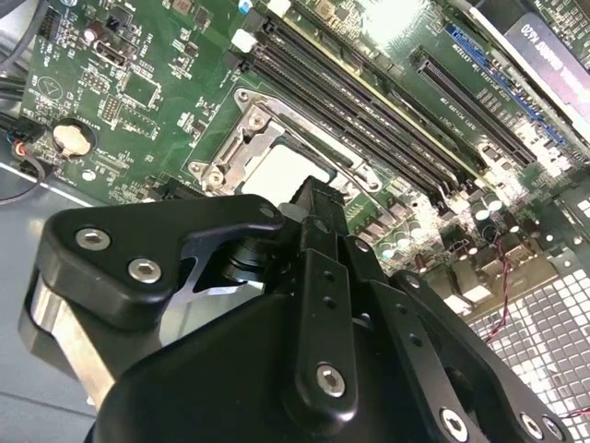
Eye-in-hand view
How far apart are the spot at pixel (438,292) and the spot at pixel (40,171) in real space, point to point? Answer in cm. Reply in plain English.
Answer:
Between the spot at pixel (438,292) and the spot at pixel (40,171), the distance is 27.3 cm.
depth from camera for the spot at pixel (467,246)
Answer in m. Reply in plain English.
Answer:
The distance between the lens and the spot at pixel (467,246) is 0.249 m.
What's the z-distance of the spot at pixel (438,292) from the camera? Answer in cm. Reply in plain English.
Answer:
The spot at pixel (438,292) has a depth from the camera of 26.5 cm.
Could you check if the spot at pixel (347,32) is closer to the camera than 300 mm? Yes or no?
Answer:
yes
